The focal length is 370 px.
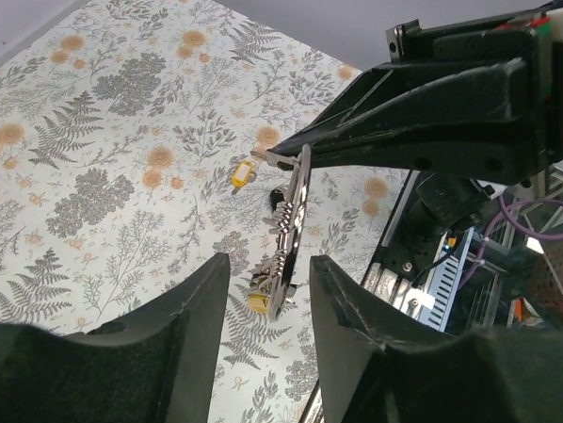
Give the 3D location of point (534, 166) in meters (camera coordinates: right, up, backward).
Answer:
(0.106, 0.019, -0.153)

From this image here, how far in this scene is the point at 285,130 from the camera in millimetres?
640

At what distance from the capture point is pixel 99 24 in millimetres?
692

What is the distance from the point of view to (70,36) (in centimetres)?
66.9

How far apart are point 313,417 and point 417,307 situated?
0.698 ft

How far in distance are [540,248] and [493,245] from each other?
82 mm

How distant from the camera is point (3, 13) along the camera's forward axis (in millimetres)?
618

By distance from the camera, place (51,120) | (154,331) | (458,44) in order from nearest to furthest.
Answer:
1. (154,331)
2. (458,44)
3. (51,120)

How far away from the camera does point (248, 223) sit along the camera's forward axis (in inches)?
21.78

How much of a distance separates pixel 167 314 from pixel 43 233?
1.715 feet

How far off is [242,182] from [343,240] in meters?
0.18

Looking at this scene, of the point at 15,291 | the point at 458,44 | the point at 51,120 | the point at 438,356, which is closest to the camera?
the point at 438,356

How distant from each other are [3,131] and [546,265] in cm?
89.7

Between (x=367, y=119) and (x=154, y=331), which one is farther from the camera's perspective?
(x=367, y=119)

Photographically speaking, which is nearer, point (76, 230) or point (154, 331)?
point (154, 331)

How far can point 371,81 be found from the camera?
0.22 metres

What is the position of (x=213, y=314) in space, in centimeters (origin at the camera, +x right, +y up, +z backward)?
(-2.0, -3.0, -10.5)

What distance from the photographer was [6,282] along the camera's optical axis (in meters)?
0.47

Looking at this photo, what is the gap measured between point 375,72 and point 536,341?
20.4 cm

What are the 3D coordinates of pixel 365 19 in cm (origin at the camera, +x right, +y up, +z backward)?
(16.2, 36.9, -70.5)

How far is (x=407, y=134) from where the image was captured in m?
0.17

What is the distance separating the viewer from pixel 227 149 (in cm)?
60.7
